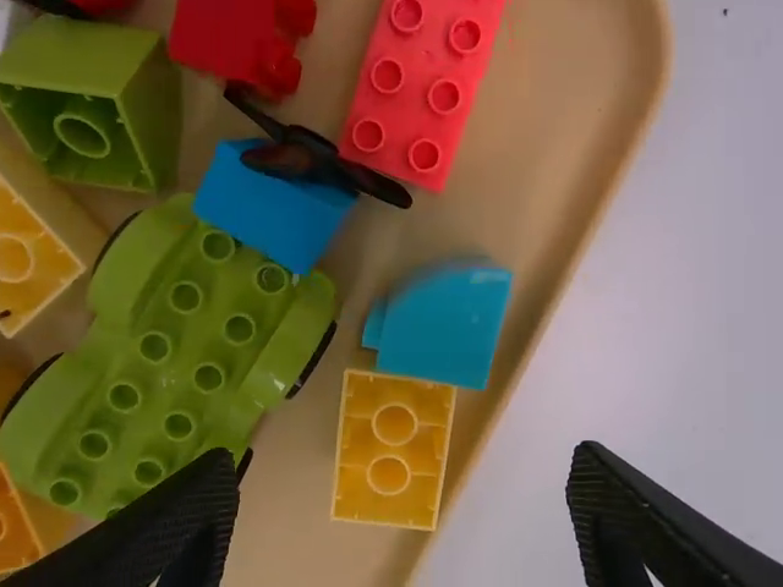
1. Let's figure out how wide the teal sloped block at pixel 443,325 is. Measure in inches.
1.4 in
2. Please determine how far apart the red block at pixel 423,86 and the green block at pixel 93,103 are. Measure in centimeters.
8.4 cm
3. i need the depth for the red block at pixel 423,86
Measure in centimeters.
13.1 cm
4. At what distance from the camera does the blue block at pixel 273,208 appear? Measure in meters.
0.115 m
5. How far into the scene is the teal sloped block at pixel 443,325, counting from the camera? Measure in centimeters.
12.2 cm
